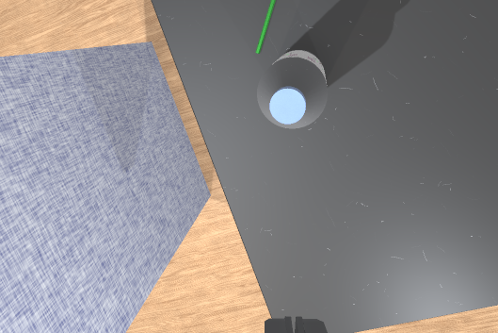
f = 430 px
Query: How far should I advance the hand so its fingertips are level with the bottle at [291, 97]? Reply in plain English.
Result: Close to 277 mm.
